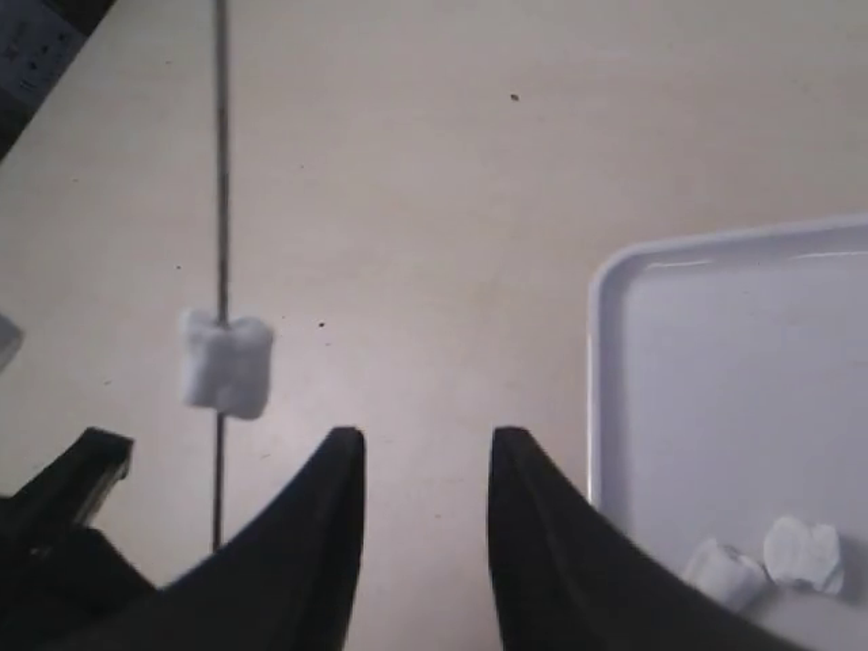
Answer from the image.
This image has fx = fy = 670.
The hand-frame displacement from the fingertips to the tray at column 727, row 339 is 14.8 centimeters right, 6.3 centimeters down and 19.9 centimeters forward.
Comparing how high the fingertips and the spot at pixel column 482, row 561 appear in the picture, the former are higher.
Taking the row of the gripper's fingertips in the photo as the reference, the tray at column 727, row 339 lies above it.
